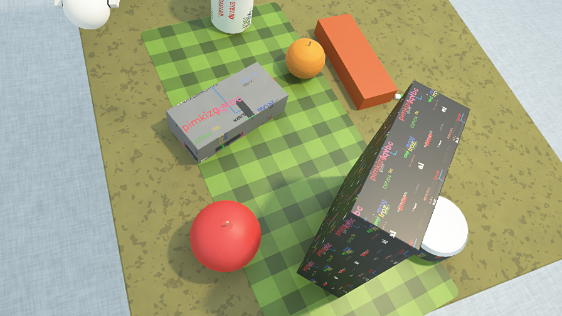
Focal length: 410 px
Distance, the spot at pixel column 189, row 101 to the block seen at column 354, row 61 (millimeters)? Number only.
268
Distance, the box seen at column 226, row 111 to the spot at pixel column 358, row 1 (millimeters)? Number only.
376
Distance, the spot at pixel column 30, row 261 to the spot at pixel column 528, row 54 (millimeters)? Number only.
2155
